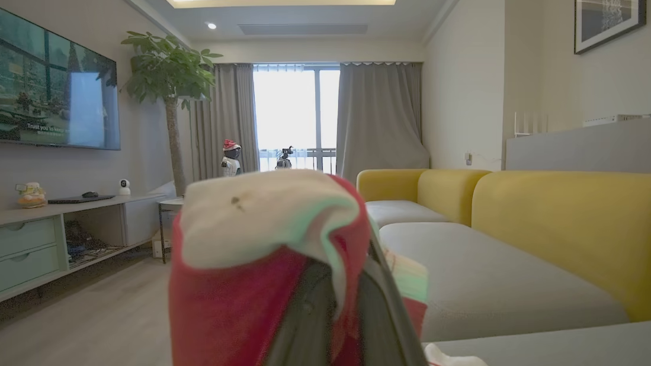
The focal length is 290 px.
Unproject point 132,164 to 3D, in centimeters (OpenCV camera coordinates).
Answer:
(-177.1, -17.5, 277.1)

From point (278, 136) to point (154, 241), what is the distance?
2.17 meters

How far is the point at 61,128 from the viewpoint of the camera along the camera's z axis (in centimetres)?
207.6

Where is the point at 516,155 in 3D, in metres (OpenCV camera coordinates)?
(1.205, -0.174, 1.768)

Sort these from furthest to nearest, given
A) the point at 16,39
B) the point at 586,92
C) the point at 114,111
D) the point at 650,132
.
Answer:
the point at 114,111, the point at 16,39, the point at 586,92, the point at 650,132

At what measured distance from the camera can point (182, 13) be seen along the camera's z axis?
3.56 meters

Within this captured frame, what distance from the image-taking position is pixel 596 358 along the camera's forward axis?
1.657ft

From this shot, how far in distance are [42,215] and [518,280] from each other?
2160 mm

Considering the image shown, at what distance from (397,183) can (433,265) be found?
1914 millimetres

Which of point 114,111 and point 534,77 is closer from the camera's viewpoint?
point 534,77

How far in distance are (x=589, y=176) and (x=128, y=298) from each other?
228.4 cm

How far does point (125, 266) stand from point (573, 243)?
2.73 metres

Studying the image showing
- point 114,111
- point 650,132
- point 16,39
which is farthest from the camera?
point 114,111

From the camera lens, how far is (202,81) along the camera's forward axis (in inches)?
128.93

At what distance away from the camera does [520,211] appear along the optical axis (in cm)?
124.7

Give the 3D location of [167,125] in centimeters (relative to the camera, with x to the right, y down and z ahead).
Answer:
(-162.2, -59.9, 308.4)

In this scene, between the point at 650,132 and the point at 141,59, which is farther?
the point at 141,59

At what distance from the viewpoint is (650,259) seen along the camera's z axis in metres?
0.69

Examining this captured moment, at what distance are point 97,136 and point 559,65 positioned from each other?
337.9 cm

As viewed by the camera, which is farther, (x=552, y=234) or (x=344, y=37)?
(x=344, y=37)

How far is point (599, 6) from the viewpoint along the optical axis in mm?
1437

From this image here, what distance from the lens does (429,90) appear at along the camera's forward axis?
3513 millimetres

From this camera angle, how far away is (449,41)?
2.90m
